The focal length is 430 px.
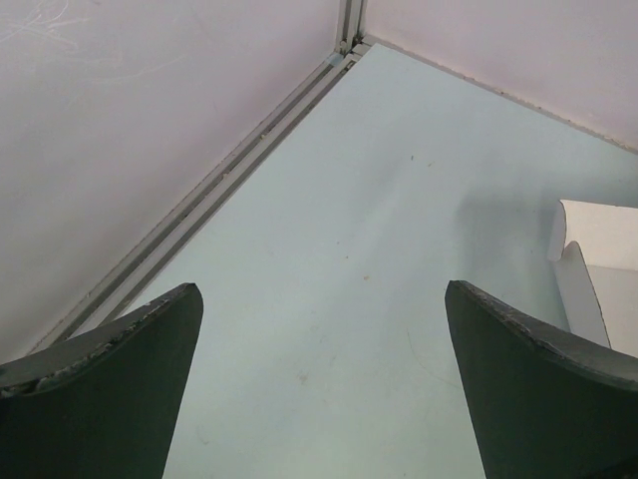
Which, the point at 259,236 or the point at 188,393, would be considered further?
the point at 259,236

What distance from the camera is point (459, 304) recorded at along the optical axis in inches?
5.27

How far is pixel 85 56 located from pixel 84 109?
41mm

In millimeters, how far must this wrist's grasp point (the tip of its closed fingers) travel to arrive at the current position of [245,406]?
244

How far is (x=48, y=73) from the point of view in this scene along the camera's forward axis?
0.301 metres

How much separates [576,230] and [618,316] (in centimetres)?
8.9

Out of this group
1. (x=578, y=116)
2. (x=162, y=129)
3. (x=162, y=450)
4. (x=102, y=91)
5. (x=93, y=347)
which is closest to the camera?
(x=93, y=347)

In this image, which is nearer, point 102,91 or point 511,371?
point 511,371

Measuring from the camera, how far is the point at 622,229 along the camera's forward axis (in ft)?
1.361

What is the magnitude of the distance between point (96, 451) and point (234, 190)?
0.410m

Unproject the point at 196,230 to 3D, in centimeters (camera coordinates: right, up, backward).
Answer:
(-12.9, 1.0, -45.4)

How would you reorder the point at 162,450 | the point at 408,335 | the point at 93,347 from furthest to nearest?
1. the point at 408,335
2. the point at 162,450
3. the point at 93,347

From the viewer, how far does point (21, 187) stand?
32.4 cm

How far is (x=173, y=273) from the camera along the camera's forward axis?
412 mm

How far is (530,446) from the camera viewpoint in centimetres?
8.8

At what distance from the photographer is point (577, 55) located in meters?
0.516

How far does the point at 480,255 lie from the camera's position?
17.46 inches

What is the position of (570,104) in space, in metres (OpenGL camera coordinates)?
(0.335, 0.180, -0.560)

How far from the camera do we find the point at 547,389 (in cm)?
8.1

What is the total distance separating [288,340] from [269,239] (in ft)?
0.354

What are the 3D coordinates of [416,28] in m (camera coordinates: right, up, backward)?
(0.138, 0.299, -0.604)

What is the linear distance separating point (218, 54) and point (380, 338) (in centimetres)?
32.6

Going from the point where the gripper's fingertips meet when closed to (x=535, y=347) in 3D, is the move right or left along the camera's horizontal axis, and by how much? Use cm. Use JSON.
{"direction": "right", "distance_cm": 4.3}

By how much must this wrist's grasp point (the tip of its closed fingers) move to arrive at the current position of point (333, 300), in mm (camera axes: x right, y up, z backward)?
(12, -39, -258)

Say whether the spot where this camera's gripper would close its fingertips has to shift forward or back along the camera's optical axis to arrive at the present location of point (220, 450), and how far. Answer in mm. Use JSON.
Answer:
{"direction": "forward", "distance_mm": 186}

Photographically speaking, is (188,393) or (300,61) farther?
(300,61)

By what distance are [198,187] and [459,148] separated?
32.0 centimetres
